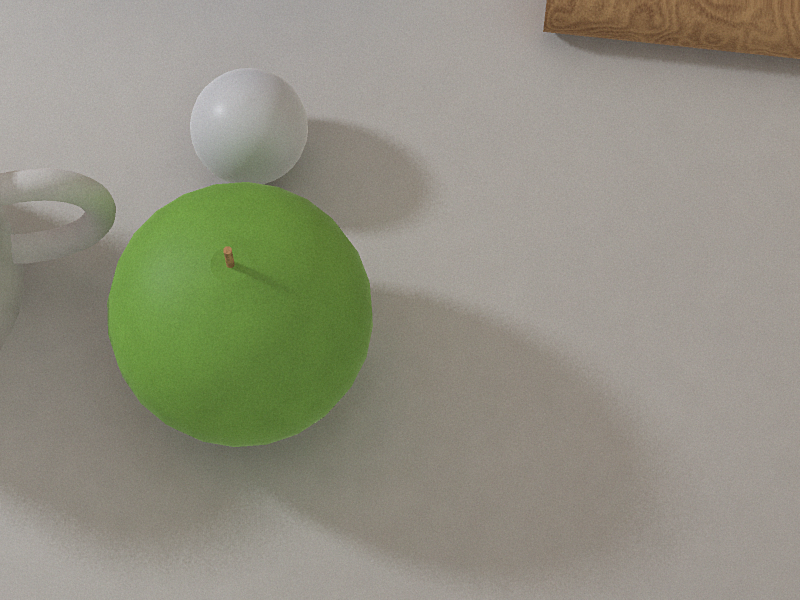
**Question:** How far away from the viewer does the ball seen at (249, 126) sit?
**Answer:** 25.6 inches

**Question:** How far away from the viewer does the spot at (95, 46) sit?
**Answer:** 27.8 inches

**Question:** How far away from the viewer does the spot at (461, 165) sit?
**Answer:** 27.0 inches

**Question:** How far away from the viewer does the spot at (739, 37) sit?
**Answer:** 26.9 inches

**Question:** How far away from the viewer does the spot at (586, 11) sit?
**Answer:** 27.0 inches

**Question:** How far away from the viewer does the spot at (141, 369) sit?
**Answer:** 23.5 inches

